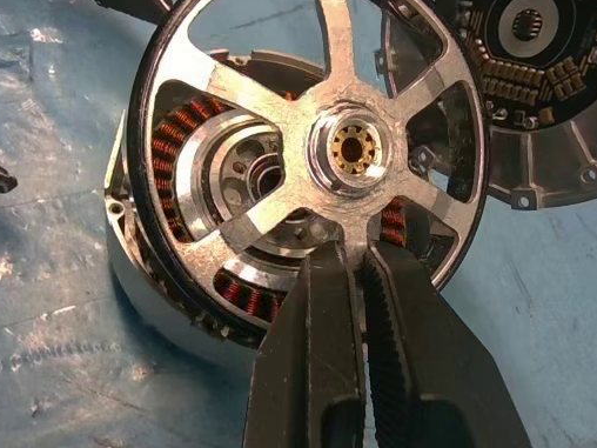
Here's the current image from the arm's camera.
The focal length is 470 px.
[request] How far is the spoked rotor at (304,145) from where the picture was taken? If something is missing from the image, reply "None".
[reply] The camera is separated from the spoked rotor at (304,145) by 94 millimeters.
[request] Tell me which of pixel (404,186) and pixel (594,427) is more distant from the lens.
[reply] Of the pair pixel (404,186) and pixel (594,427), the one farther out is pixel (594,427).
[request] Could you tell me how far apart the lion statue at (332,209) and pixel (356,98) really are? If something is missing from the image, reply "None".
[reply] None
[request] As seen in the photo, which lies farther from the camera: pixel (547,77) or pixel (206,80)?
[reply] Of pixel (547,77) and pixel (206,80), the more remote from the camera is pixel (547,77).
